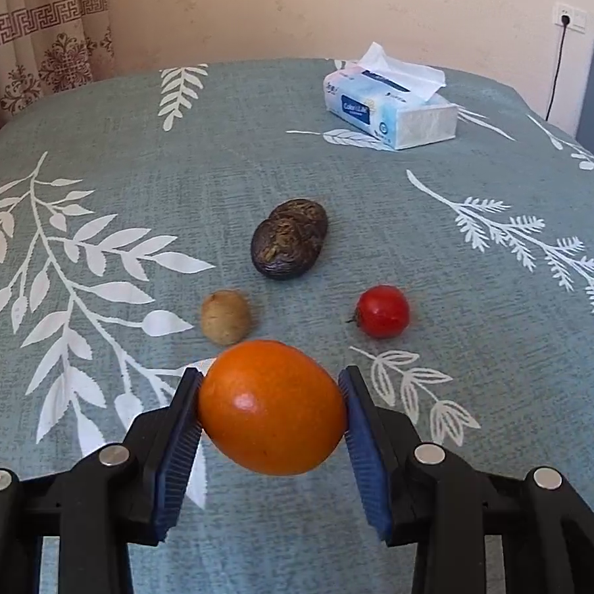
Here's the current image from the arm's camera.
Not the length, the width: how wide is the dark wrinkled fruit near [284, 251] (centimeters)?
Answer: 3.9 centimeters
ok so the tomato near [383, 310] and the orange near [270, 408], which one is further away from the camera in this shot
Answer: the tomato
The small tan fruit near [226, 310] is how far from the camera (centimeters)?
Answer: 20.1 centimeters
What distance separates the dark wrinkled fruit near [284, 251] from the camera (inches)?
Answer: 9.1 inches
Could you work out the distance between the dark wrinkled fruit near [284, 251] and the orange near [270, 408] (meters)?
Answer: 0.143 meters
